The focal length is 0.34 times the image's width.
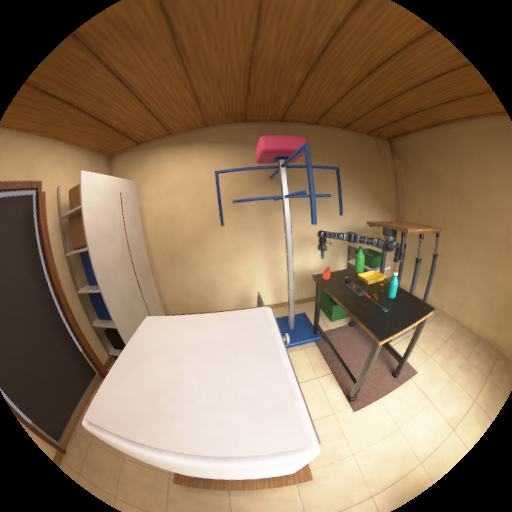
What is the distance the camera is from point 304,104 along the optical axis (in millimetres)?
1403

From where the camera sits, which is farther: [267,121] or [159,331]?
[267,121]

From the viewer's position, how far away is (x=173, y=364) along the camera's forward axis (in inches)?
18.08

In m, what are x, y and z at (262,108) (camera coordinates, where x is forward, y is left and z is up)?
(1.510, -0.075, 1.705)

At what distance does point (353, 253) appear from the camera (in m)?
2.482

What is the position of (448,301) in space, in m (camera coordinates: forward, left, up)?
(1.357, -2.828, -0.668)

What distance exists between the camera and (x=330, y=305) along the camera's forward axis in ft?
6.678

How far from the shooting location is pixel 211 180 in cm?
201.1

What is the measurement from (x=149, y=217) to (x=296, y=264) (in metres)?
2.157

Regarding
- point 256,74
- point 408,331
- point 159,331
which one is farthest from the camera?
point 408,331

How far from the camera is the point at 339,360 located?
47.18 inches

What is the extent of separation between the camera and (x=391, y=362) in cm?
113.6

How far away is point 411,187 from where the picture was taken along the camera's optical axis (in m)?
1.900

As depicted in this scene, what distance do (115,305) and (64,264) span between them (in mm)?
760

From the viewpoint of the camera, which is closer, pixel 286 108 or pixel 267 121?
pixel 286 108

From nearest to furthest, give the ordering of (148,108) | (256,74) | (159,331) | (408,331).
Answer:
(159,331) → (256,74) → (148,108) → (408,331)

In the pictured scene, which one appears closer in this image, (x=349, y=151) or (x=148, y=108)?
(x=148, y=108)

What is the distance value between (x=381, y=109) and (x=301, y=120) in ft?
3.640

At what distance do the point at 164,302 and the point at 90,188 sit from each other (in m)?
1.917

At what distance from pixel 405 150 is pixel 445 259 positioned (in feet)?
6.077

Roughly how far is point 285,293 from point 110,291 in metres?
2.248

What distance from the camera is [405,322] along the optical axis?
74.0 cm

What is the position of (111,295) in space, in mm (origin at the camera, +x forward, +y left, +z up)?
(1248, 1395, -381)
